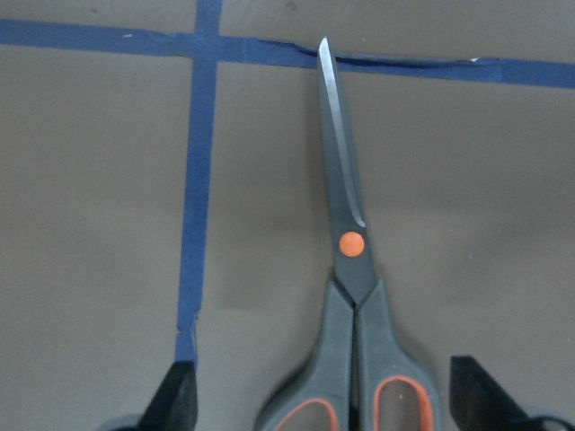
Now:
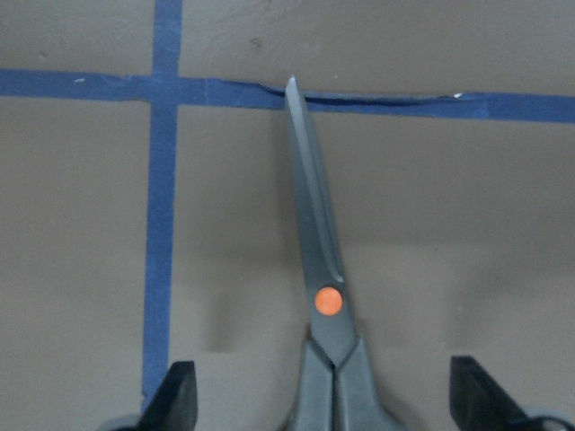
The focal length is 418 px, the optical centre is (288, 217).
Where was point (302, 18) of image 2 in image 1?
out of view
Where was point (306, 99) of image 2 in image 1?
[336, 58]
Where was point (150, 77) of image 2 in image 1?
[193, 35]
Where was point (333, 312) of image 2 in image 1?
[356, 255]
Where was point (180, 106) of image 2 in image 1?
[219, 62]
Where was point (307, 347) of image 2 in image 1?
[331, 286]
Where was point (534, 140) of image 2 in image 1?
[542, 103]
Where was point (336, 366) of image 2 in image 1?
[357, 304]
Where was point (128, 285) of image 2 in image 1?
[167, 228]
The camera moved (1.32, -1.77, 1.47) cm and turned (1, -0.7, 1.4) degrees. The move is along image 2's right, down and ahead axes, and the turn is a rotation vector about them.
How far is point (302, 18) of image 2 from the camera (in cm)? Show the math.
Match in image 1: out of view, so can't triangulate
Depth by eye: about 15.3 cm
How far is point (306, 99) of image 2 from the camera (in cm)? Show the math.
Match in image 1: (336, 58)
Lens distortion: small
Without the rotation = (336, 58) rotated by (-1, 0.7, -1.4) degrees = (337, 65)
Parallax in y = 65 - 99 = -34 px
Pixels from centre = 65 - 217 = -152 px
Depth = (focal length * move down - pixels from centre * move ahead) / parallax = (418 * (-1.77) - (-152) * 1.47) / (-34) = (-739.86 - (-223.44)) / (-34) = -516.42 / (-34) = 15.2 cm
